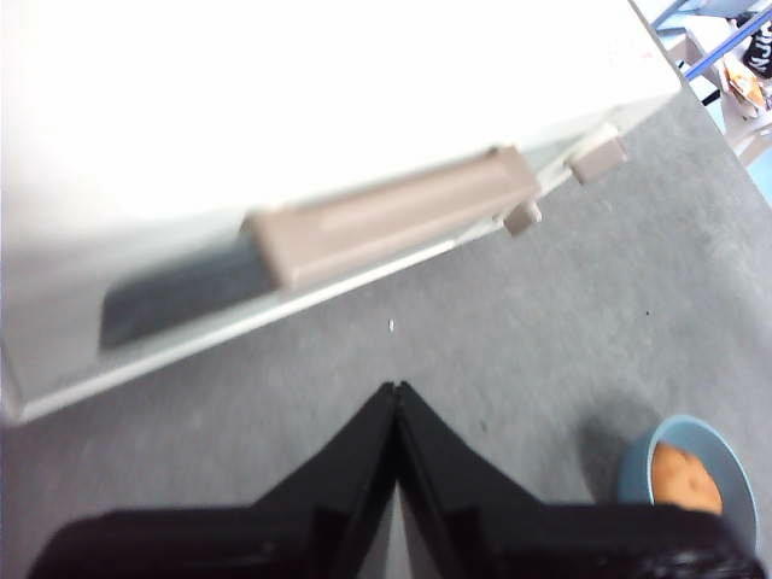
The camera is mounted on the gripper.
(1) Is the tool tip left of the cream oven at column 303, row 121? Answer in JSON.
Solution: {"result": false}
(2) How far does the orange-brown potato at column 686, row 479 sit to either side of the jaws, in cm? Answer in JSON. Use signs: + is right.
Solution: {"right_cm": 21.5}
(3) Side offset from my fingertips to the blue bowl at column 633, row 458, in cm? Answer in JSON. Use signs: + is right.
Solution: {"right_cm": 18.0}
(4) How far above or below the gripper's pointing line does the blue bowl at column 633, row 458 sit in the in-hand camera, in cm? Answer in JSON. Use signs: + is down.
Solution: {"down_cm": 19.5}
